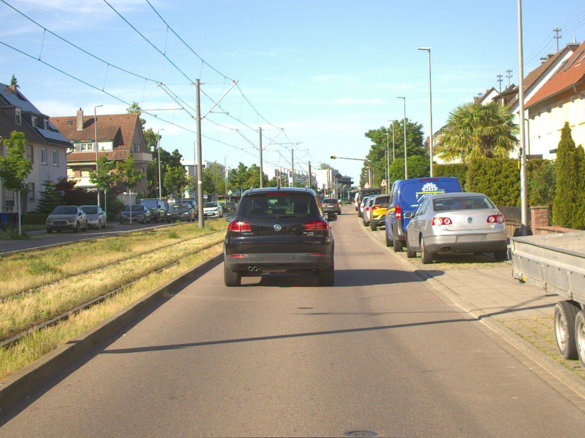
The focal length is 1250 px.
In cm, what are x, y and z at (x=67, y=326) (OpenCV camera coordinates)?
(-253, 121, 1413)

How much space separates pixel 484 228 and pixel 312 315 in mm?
10217

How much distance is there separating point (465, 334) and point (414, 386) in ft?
12.2

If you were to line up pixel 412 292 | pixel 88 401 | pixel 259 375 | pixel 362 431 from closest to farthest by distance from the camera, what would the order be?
pixel 362 431
pixel 88 401
pixel 259 375
pixel 412 292

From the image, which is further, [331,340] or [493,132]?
[493,132]

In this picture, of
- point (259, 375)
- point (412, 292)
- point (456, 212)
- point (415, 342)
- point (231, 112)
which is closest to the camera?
point (259, 375)

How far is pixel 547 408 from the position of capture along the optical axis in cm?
911

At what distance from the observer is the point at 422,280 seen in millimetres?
21975

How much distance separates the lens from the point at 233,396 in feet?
31.4

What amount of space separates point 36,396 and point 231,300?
869 centimetres

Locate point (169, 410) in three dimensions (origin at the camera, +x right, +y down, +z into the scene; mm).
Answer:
(-880, 1363, 8991)

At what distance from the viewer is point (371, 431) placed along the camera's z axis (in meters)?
8.13

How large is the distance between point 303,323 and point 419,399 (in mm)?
5667

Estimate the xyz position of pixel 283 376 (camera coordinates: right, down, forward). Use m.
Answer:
(-0.08, 1.32, 10.55)

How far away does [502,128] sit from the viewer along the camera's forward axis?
53588 millimetres

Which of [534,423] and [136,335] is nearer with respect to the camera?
[534,423]

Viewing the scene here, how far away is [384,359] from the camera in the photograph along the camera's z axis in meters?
11.8

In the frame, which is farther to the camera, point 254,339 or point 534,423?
point 254,339

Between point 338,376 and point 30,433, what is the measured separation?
336 centimetres

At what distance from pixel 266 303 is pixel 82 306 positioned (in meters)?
2.59

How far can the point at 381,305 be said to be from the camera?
17362 millimetres

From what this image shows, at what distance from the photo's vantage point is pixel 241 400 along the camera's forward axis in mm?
9325

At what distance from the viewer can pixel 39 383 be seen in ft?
32.3
